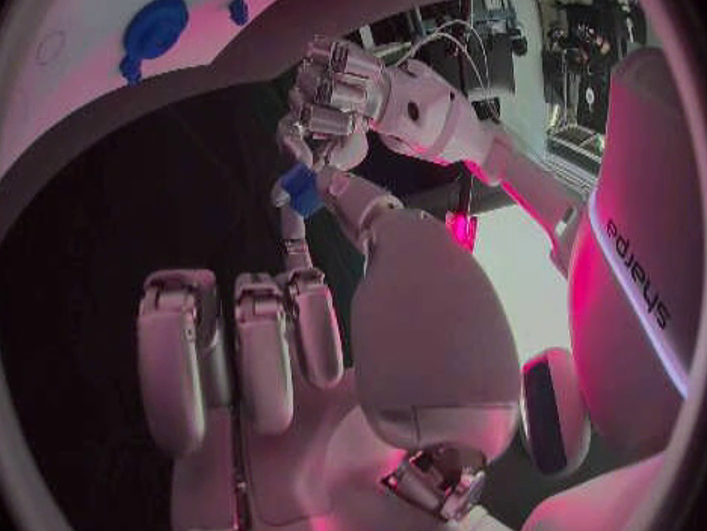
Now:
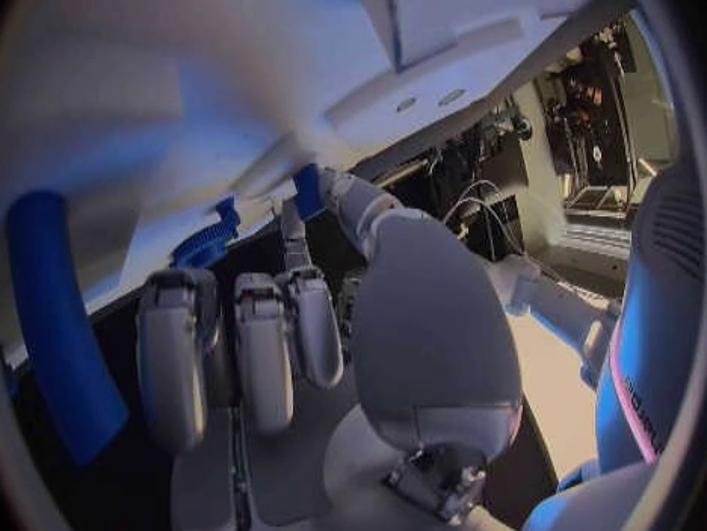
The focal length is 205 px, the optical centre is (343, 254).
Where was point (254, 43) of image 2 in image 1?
out of view
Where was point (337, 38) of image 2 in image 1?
out of view
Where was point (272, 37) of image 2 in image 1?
out of view
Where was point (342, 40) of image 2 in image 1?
out of view
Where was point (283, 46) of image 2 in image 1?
out of view
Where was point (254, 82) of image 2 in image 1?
out of view
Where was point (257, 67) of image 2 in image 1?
out of view
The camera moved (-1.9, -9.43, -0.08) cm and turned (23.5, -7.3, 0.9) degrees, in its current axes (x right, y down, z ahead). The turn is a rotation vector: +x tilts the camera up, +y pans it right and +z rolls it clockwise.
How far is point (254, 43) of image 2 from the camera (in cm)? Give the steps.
In image 1: out of view, so can't triangulate
Depth by eye ≈ 3.7 cm
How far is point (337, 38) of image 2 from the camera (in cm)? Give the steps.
In image 1: out of view, so can't triangulate
Depth by eye ≈ 4.9 cm
